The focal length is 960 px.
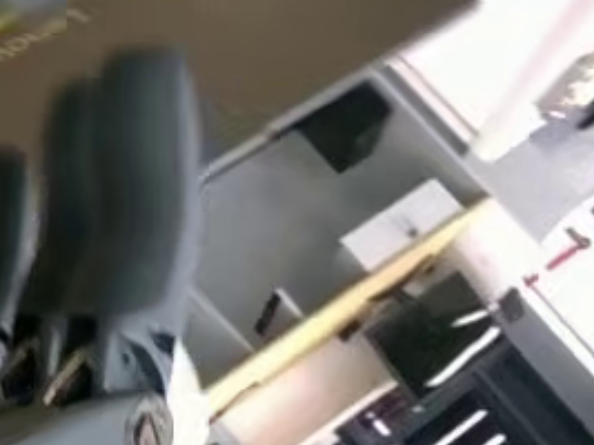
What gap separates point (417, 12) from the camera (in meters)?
0.428

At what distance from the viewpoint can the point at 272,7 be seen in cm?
43.1

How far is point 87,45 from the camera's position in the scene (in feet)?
1.364

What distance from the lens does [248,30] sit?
421mm

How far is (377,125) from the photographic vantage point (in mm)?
3111

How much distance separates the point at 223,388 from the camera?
2761 millimetres
